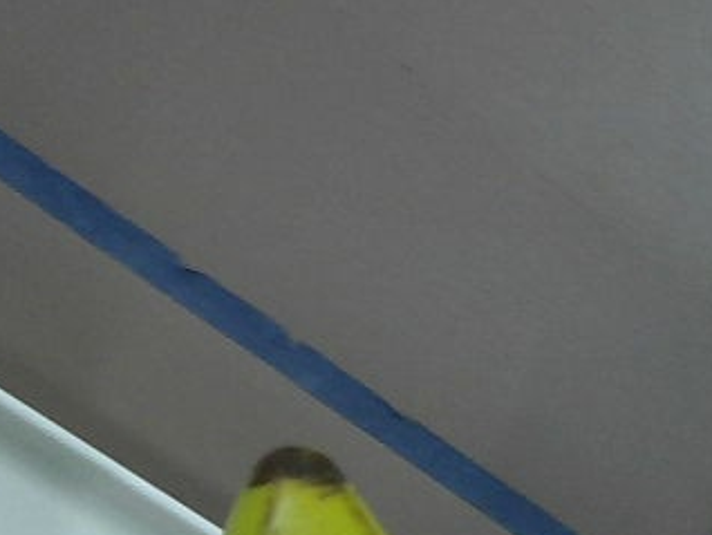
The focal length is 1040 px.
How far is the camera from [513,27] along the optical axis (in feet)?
0.952

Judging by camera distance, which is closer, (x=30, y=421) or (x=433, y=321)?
(x=30, y=421)

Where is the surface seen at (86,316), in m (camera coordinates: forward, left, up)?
(0.245, 0.065, -0.012)

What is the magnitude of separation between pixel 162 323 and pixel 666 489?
0.148 meters

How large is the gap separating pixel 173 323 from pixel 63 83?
0.207 feet

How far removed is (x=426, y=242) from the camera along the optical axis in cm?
27.5

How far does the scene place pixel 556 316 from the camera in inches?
11.30

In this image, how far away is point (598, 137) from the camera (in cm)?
29.7

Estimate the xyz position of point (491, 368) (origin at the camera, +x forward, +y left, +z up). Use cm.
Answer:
(27.9, -3.5, -2.7)

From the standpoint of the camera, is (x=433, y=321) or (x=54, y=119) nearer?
(x=54, y=119)

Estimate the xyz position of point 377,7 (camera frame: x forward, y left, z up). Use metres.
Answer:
(0.276, -0.005, 0.067)

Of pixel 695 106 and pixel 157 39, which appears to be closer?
pixel 157 39

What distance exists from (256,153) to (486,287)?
7.1cm

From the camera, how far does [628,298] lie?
29.6 cm

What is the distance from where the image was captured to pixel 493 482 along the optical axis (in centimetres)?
27.6

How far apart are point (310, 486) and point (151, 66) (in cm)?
15.0

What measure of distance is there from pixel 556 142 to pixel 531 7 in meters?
0.037

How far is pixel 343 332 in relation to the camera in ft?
0.868

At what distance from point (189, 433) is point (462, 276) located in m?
0.083

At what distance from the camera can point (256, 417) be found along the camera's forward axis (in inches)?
10.14

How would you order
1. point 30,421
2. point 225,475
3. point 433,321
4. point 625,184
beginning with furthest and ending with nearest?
point 625,184, point 433,321, point 225,475, point 30,421

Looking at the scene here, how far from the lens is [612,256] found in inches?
11.62

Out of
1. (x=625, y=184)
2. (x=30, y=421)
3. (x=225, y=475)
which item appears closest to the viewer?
(x=30, y=421)
